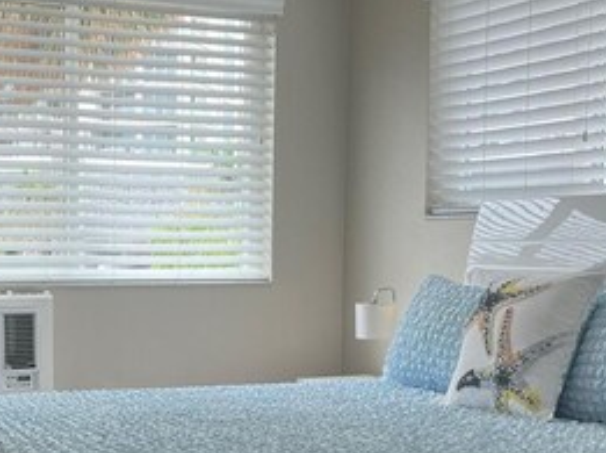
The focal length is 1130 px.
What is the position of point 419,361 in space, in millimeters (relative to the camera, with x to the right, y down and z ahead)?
(390, 460, 3904)

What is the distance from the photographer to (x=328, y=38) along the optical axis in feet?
17.7

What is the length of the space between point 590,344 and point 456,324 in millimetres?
560

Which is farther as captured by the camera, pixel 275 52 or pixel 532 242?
pixel 275 52

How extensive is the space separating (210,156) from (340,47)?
0.83 m

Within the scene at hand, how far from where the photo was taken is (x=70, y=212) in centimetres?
475

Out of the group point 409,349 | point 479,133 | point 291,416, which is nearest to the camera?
point 291,416

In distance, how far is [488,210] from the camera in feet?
14.7

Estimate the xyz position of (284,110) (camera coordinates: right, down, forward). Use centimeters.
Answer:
(-9, -53, 528)

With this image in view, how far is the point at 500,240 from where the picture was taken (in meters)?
4.37

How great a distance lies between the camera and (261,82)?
5.23m

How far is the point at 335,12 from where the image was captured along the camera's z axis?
5405 millimetres

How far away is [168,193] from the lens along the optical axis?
501 cm

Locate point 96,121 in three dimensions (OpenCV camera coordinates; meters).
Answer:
(-0.88, -0.45, 4.82)

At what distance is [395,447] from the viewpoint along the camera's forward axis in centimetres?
274

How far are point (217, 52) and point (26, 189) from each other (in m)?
1.09

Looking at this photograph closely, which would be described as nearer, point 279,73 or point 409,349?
point 409,349

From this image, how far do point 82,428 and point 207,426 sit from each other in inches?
13.7

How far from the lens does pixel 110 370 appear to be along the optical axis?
190 inches

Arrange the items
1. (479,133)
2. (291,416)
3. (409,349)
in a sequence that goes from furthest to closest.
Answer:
(479,133) → (409,349) → (291,416)

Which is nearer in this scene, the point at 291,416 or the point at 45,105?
the point at 291,416

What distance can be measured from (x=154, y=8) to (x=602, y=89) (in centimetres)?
191

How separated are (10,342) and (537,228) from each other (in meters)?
2.08
